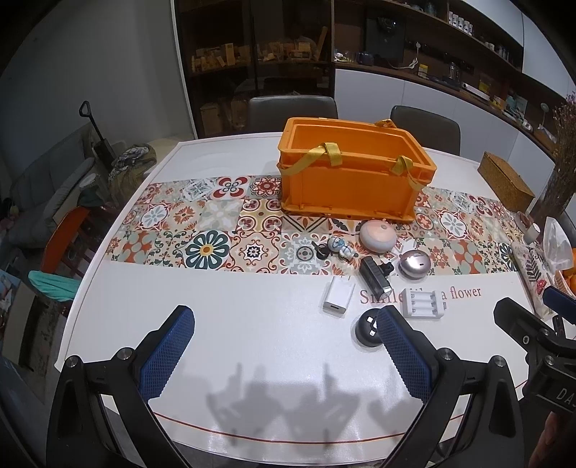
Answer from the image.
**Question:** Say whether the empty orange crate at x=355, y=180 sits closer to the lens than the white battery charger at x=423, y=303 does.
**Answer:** nope

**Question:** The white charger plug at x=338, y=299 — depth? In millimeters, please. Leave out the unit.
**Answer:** 311

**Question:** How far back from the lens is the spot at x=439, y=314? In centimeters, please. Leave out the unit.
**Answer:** 28.5

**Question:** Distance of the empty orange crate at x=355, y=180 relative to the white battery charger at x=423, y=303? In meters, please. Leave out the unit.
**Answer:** 0.247

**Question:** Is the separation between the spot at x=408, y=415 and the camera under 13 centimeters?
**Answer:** nope

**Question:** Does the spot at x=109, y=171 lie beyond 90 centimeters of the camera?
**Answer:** yep

